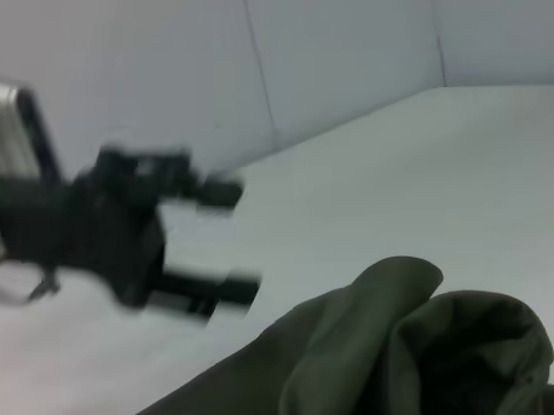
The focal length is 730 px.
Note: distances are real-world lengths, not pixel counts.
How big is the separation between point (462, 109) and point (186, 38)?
0.445 m

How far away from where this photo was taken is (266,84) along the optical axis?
1.140 metres

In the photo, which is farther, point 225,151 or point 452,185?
point 225,151

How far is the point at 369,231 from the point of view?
738mm

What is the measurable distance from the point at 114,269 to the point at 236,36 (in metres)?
0.715

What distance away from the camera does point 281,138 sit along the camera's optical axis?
1.175 m

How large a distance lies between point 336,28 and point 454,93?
0.796ft

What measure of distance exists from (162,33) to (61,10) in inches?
5.65

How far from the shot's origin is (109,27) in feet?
3.184

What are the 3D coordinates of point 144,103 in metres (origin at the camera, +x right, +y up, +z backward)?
(-0.183, 0.144, -1.020)

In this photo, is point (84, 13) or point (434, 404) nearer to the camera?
point (434, 404)

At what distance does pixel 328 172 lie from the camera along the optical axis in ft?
3.228

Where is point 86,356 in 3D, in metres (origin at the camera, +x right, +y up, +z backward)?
(-0.157, -0.123, -0.618)

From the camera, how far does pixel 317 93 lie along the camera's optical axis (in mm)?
1205

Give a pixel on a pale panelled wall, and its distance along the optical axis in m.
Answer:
(329, 6), 1.186 m

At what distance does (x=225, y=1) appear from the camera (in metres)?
1.071

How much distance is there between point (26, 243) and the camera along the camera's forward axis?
44.0 centimetres

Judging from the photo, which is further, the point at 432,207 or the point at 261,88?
the point at 261,88
